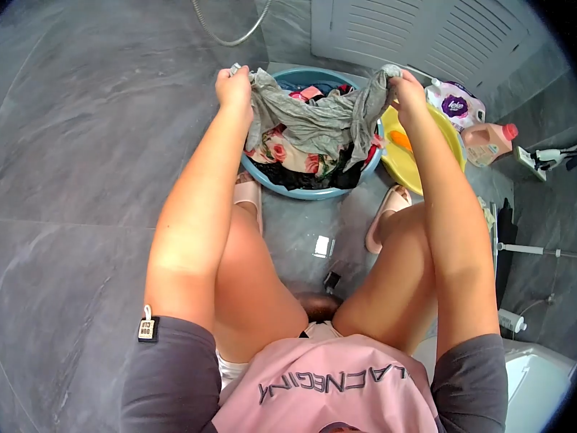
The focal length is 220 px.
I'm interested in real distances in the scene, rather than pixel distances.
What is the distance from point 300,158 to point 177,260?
436 mm

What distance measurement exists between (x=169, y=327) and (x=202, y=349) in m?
0.04

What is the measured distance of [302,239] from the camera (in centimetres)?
79.6

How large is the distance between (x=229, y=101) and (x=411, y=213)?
1.130ft

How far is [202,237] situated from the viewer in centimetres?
23.6

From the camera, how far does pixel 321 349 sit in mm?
270

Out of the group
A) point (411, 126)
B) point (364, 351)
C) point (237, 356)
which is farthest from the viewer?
point (237, 356)

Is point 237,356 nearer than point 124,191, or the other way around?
point 124,191

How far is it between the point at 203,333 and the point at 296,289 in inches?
22.26

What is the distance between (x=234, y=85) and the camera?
28.6cm

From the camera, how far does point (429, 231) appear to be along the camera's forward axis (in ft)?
0.87

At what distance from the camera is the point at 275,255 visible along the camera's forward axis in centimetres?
81.1

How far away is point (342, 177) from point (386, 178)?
0.33m

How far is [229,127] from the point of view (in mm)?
279

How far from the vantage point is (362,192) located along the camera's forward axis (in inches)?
31.11

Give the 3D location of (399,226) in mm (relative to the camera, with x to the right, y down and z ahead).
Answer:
(200, 17, 366)

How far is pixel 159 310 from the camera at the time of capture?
184 mm

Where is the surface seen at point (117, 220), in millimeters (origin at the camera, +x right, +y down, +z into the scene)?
(-273, 3, 281)

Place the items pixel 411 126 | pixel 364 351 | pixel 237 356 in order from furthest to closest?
pixel 237 356
pixel 411 126
pixel 364 351

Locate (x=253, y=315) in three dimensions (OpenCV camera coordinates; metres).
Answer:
(-0.055, 0.162, 0.334)

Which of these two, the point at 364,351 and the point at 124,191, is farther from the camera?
the point at 124,191

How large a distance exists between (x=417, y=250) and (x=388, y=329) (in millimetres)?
155
